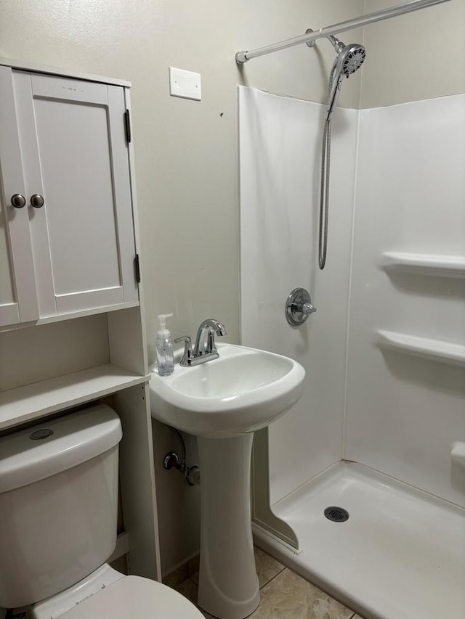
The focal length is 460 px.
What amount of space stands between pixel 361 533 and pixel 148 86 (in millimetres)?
1829

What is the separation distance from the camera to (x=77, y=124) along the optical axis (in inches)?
42.3

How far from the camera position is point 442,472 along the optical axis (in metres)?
2.03

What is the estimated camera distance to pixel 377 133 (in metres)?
2.02

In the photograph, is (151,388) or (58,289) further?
(151,388)

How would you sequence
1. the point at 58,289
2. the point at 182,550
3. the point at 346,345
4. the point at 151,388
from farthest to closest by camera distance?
the point at 346,345 → the point at 182,550 → the point at 151,388 → the point at 58,289

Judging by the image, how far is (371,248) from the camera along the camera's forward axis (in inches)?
83.1

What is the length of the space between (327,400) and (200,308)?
93cm

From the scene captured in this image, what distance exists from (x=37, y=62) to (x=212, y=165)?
607 millimetres

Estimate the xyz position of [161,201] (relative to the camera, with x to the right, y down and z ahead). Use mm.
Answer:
(-221, -338, 1452)

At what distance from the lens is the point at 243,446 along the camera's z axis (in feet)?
4.75

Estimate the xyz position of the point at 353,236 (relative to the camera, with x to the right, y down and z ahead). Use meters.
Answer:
(0.56, -0.34, 2.15)

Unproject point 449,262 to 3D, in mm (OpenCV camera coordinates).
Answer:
(866, -189, 1855)

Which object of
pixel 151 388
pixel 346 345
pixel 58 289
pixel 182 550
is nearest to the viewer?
pixel 58 289

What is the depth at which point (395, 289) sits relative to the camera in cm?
207

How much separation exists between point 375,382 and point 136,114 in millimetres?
1581

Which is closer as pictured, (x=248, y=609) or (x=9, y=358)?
(x=9, y=358)

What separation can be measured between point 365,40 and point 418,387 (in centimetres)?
155

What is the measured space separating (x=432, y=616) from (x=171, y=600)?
0.91 metres

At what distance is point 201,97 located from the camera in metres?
1.49

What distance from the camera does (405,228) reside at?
6.57 feet

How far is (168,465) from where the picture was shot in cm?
159

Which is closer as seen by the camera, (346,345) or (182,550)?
(182,550)
